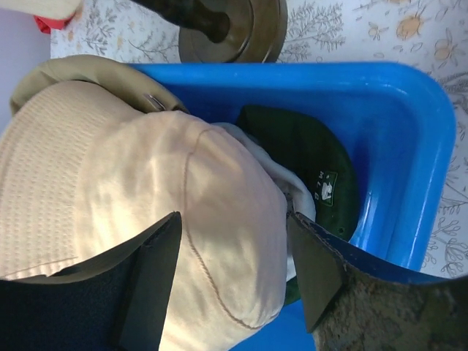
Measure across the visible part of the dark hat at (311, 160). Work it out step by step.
Real span ≈ 13.0 cm
Opposite edges: (267, 107), (358, 218)
Apparent span = √((358 − 267)² + (218 − 107)²) = 144 px
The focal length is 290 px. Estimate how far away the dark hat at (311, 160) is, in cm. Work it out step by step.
Depth = focal length × real span ÷ apparent span = 290 × 13.0 ÷ 144 = 26.2 cm
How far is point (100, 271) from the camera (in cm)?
7.2
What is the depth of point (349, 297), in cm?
7.0
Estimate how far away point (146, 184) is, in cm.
17.5
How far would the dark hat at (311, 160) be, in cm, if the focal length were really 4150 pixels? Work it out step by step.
Depth = focal length × real span ÷ apparent span = 4150 × 13.0 ÷ 144 = 374.7 cm
